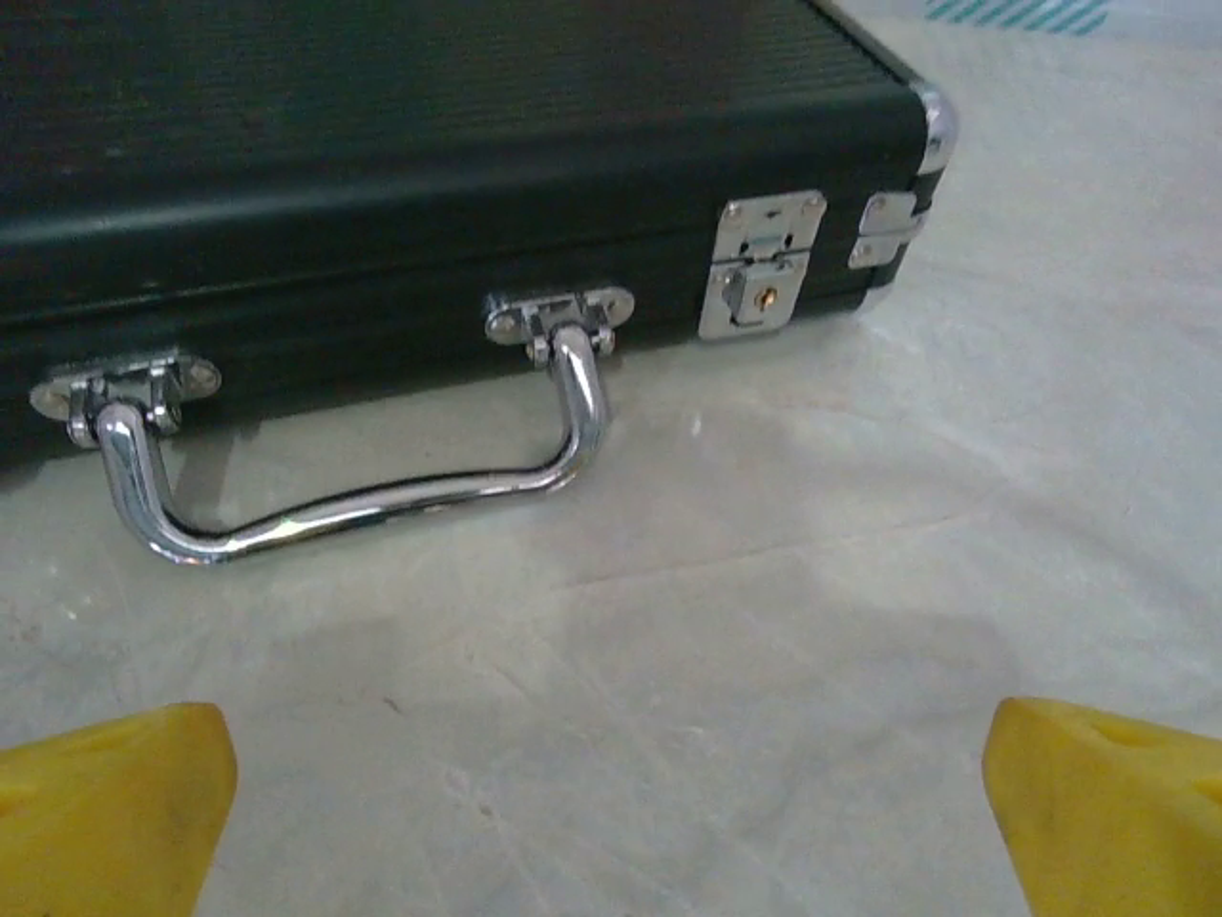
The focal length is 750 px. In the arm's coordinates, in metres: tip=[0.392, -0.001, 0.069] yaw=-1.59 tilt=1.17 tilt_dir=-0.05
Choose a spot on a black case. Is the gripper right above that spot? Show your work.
Black case: at (382, 153)
Spot straight below the gripper: (585, 854)
Gap right in the picture ≈ -0.045 m
Gap up in the picture ≈ 0.112 m
Picture right, in the arm's axes = (cos(yaw), sin(yaw)) = (cos(-1.59), sin(-1.59)) = (-0.019, -1.000)
Picture up, in the arm's axes = (-sin(yaw), cos(yaw)) = (1.000, -0.019)
Move = gap right * picture right + gap up * picture up = -0.045 * (-0.019, -1.000) + 0.112 * (1.000, -0.019) = (0.113, 0.043) m
Goal = tip + move = (0.392, -0.001) + (0.113, 0.043) = (0.505, 0.042) m
Distance to move = sqrt(0.113^2 + 0.043^2) = 0.121 m
Lined up (within 0.02 m)? 0.121 >= 0.02, so no
